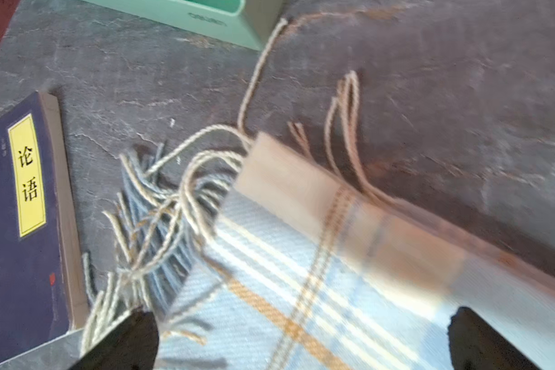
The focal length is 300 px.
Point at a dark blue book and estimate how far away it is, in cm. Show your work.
Pixel: (6, 239)
Edge pixels: (6, 112), (19, 356)
Size in pixels = sqrt((19 - 6)^2 + (356 - 112)^2) = 244 px
Physical size ≈ 18.6 cm
Depth = focal length * physical size / size in pixels = 300 * 18.6 / 244 = 22.9 cm
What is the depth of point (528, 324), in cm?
13.5
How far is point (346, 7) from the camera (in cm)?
21.5
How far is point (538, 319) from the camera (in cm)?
13.5
